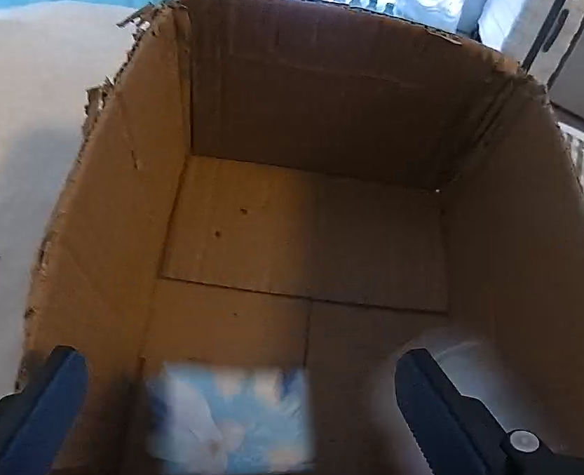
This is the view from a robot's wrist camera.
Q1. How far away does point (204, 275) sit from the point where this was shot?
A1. I'd estimate 11.2 inches.

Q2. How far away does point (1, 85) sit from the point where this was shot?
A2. I'd estimate 13.5 inches.

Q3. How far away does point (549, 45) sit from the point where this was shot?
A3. I'd estimate 54.0 inches.

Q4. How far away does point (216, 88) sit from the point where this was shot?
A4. I'd estimate 10.8 inches.

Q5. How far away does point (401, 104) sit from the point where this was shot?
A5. I'd estimate 10.8 inches.

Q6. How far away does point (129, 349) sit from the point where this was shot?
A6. I'd estimate 8.8 inches.

